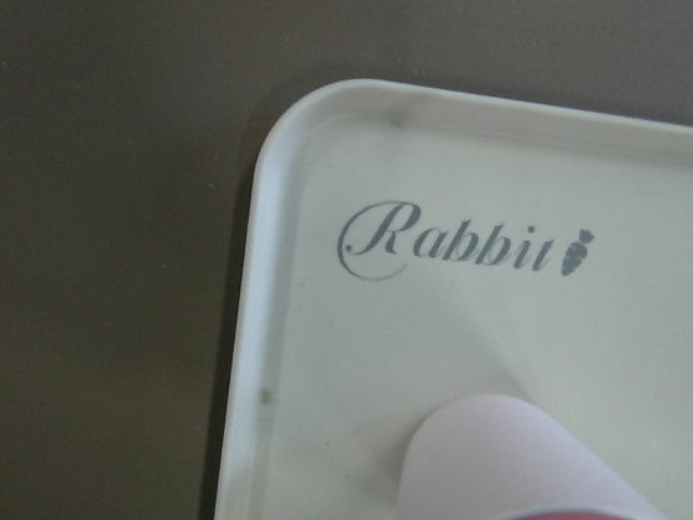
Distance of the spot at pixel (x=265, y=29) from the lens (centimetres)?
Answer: 18.7 centimetres
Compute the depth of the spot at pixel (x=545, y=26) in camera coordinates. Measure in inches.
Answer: 7.7 inches
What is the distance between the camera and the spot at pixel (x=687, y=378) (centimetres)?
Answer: 20.9 centimetres
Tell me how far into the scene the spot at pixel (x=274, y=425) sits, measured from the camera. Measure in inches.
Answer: 7.8 inches
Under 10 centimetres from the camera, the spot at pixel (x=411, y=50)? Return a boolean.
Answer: False
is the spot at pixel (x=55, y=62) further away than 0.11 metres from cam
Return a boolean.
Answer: True
